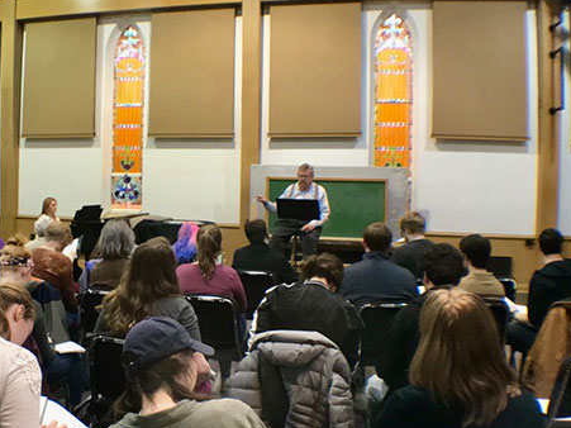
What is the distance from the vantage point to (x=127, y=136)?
8435mm

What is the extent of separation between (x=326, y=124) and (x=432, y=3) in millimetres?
2285

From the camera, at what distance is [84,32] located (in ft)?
27.0

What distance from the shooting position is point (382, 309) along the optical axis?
3.09m

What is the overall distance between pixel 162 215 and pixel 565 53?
20.3 ft

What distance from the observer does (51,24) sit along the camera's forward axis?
831 centimetres

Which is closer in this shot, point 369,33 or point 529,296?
point 529,296

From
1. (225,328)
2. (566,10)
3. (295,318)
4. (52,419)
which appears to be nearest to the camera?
(52,419)

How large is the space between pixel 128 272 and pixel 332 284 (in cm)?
105

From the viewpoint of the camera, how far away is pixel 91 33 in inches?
323

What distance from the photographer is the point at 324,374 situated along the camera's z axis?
2013 mm

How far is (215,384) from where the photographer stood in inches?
117

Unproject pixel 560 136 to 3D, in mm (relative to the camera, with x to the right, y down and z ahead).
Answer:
(3729, -1070, 7575)

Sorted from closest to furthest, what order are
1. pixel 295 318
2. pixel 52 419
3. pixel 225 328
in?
1. pixel 52 419
2. pixel 295 318
3. pixel 225 328

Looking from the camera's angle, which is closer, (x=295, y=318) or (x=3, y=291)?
(x=3, y=291)

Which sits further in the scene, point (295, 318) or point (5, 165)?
point (5, 165)

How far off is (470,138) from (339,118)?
71.6 inches

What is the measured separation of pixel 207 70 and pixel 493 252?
193 inches

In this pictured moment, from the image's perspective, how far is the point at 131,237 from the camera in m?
3.50

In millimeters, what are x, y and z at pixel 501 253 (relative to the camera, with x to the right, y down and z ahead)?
(2949, 546, 7548)

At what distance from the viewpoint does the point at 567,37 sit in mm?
7496

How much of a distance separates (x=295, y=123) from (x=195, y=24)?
86.7 inches

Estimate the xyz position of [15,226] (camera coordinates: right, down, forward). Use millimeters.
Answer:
(-4609, 208, 8505)
